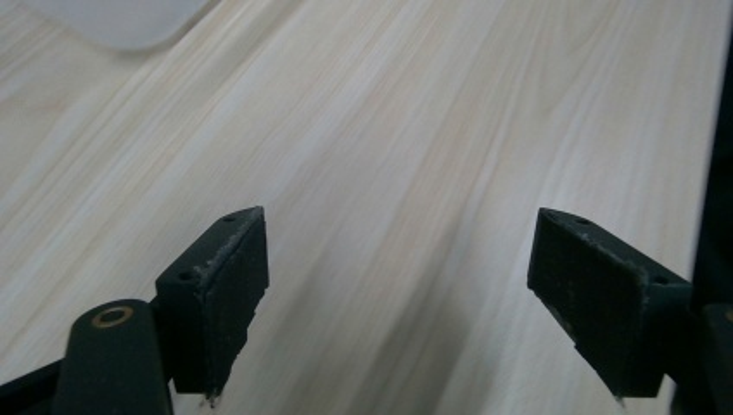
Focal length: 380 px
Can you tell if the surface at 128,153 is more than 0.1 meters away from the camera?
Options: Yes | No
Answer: Yes
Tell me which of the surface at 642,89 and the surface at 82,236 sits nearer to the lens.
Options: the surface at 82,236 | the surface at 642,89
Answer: the surface at 82,236
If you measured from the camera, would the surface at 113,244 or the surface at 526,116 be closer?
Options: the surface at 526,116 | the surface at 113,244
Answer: the surface at 113,244
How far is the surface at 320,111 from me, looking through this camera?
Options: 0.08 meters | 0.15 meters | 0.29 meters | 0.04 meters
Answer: 0.15 meters
